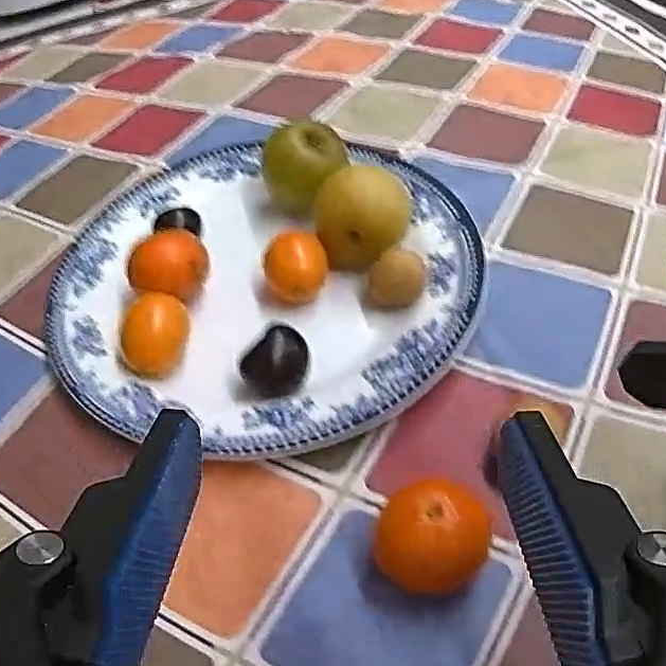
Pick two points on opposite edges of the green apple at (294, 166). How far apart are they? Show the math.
Physical size ≈ 4.8 cm
Opposite edges: (270, 196), (327, 126)
Size in the image = √((327 − 270)² + (196 − 126)²) = 90 px
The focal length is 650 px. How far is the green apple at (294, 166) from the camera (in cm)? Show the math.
Depth = focal length × physical size / size in the image = 650 × 4.8 / 90 = 34.7 cm
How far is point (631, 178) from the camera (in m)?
0.373
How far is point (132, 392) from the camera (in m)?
0.264
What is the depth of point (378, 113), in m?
0.443
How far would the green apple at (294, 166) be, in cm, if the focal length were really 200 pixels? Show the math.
Depth = focal length × physical size / size in the image = 200 × 4.8 / 90 = 10.7 cm
